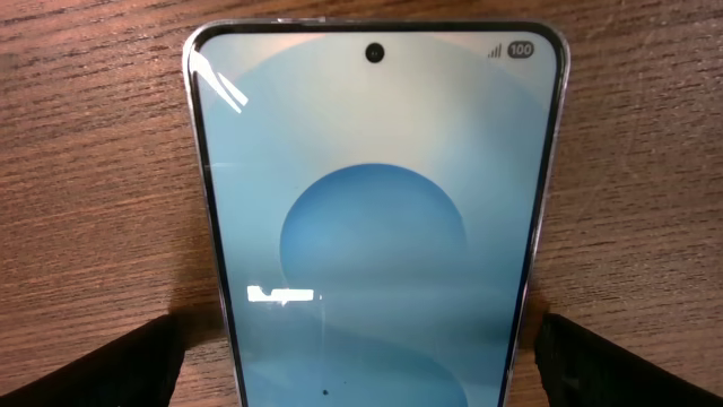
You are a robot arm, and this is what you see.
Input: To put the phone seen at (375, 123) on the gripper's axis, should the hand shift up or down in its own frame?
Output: Up
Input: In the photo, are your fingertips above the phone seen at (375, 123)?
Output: No
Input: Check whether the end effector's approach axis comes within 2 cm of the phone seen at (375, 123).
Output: No
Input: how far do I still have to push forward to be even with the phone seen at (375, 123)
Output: ~5 mm
